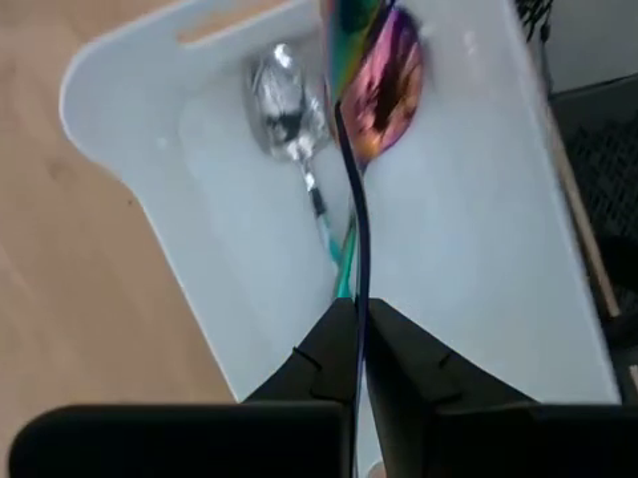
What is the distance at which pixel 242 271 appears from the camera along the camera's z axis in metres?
0.227

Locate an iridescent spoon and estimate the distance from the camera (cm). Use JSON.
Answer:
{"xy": [370, 80], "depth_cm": 18.6}

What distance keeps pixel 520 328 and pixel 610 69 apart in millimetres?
1035

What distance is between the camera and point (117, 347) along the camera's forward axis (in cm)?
24.0

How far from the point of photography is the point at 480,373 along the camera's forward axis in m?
0.066

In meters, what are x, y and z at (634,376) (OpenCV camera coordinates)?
(0.169, 0.074, 0.228)

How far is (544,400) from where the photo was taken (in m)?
0.234

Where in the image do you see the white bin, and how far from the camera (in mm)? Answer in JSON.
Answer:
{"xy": [493, 199], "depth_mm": 210}

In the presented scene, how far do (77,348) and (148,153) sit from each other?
12.0cm

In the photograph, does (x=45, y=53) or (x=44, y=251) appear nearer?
(x=45, y=53)

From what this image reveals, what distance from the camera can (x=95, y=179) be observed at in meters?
0.221

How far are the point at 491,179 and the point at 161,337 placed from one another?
193 mm

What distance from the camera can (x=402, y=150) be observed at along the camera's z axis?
20.8 centimetres

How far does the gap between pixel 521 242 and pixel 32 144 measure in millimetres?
253

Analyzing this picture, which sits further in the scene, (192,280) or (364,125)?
(192,280)

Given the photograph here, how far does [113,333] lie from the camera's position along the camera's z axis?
0.782 feet

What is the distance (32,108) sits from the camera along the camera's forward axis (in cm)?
21.4

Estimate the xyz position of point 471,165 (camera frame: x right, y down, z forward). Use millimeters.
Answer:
(73, -35, 207)

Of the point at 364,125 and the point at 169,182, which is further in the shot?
the point at 169,182
